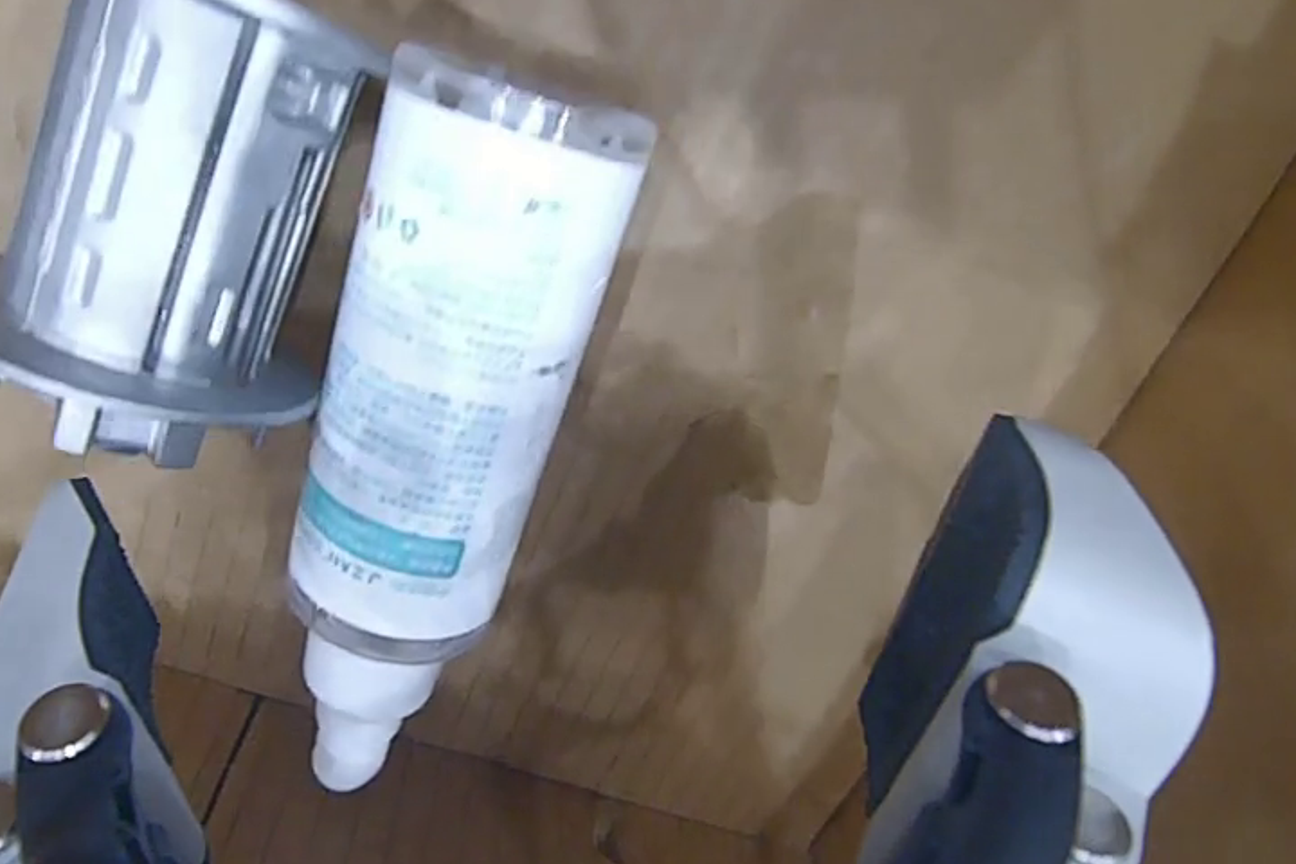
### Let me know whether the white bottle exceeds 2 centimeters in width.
yep

